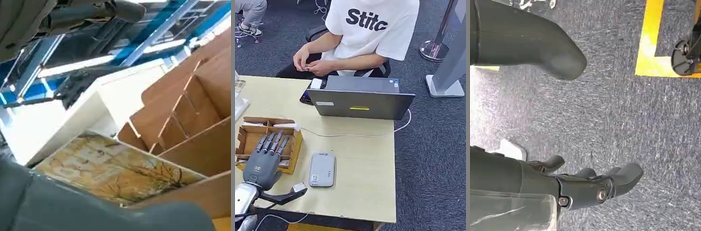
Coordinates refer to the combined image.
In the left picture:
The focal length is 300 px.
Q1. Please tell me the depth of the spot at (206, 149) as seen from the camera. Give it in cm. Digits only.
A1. 14.7

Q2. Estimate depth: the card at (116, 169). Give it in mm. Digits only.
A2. 119

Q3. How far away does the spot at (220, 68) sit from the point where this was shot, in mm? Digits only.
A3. 219

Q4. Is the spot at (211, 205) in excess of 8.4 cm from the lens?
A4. yes

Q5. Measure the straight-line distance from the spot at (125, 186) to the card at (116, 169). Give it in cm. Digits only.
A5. 1.8

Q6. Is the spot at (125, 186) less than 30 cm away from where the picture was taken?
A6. yes

